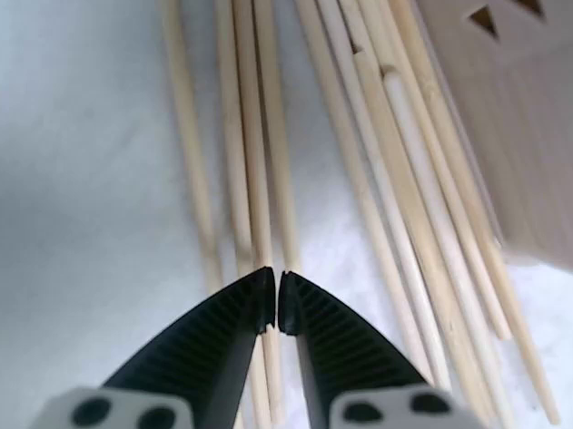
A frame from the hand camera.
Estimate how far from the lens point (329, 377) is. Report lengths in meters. Roughly 0.086 meters.
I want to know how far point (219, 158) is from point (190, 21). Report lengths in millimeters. Best guess: 43 millimeters.
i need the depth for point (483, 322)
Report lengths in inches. Looks like 5.8 inches.
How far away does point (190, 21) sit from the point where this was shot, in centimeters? Looks like 12.9 centimeters.
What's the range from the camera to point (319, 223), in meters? 0.138 meters, roughly.
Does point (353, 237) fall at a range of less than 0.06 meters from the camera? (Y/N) N
